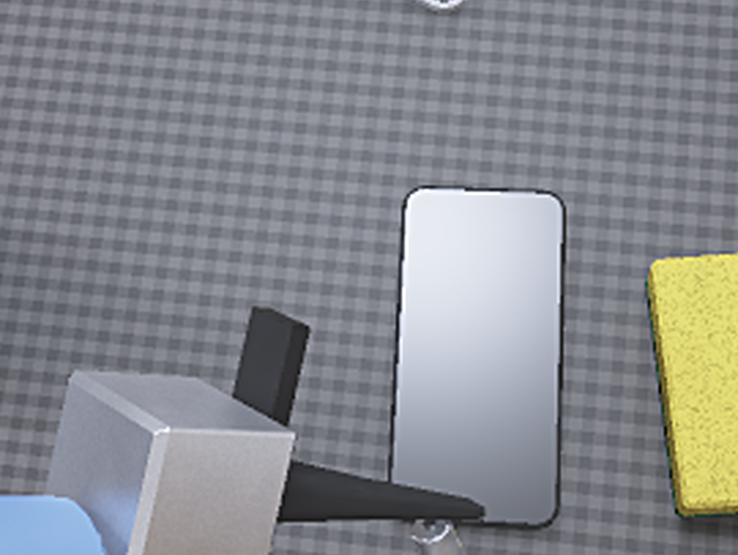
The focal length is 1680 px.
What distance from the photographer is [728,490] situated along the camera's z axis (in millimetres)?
667

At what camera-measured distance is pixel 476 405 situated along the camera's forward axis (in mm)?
700

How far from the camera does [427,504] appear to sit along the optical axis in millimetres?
414

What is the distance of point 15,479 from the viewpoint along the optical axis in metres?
0.707

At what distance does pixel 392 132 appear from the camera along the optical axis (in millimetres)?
745

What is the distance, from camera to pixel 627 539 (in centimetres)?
69.0

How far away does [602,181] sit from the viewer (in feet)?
2.409

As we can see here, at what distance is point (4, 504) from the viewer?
1.132 feet
